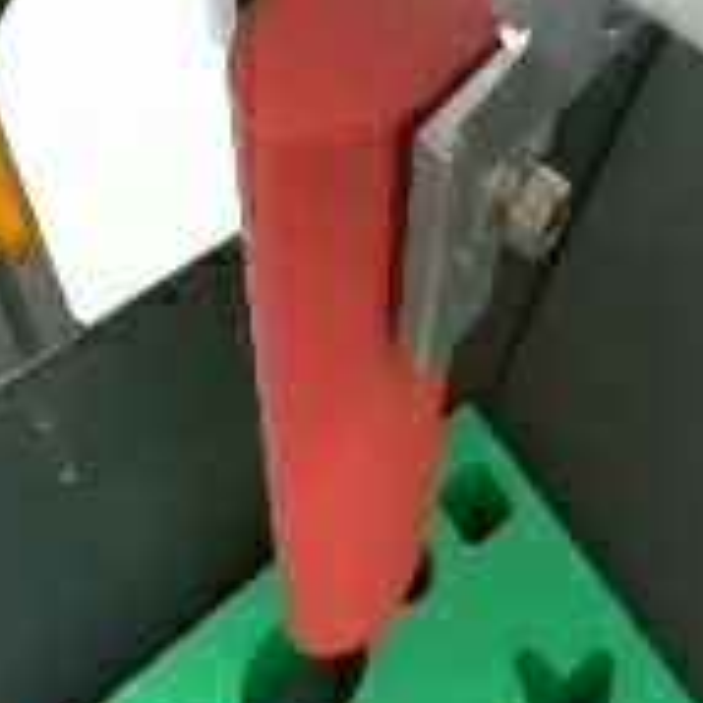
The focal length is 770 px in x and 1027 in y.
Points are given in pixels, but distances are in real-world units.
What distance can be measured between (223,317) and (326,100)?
0.556 feet

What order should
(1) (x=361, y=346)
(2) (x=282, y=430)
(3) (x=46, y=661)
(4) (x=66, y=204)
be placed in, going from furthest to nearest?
(4) (x=66, y=204) → (3) (x=46, y=661) → (2) (x=282, y=430) → (1) (x=361, y=346)

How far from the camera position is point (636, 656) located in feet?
1.00

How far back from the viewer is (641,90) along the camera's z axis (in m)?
0.35

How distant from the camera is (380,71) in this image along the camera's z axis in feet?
0.42

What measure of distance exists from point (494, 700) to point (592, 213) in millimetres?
175

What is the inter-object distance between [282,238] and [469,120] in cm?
3.7

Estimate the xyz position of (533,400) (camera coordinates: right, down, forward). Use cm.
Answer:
(8.9, 1.8, 38.1)

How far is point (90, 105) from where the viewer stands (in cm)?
56.9

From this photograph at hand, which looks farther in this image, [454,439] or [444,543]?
[454,439]

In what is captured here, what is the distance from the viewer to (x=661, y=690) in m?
0.30

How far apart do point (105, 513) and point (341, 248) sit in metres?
0.19

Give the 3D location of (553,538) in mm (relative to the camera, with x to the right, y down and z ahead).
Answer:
(86, 60, 328)

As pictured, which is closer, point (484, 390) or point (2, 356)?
point (2, 356)

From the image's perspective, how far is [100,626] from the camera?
0.31 meters

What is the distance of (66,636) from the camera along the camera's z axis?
0.30m

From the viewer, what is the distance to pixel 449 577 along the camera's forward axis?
0.32 m

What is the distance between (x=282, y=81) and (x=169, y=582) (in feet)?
0.76

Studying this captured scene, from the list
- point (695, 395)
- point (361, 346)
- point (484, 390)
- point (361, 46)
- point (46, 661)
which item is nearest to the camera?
point (361, 46)

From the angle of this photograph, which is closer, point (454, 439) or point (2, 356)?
point (2, 356)

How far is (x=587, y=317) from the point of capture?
36.5 centimetres

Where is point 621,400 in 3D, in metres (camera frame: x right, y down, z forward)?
(0.123, 0.017, 0.353)

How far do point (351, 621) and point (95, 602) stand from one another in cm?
13.1
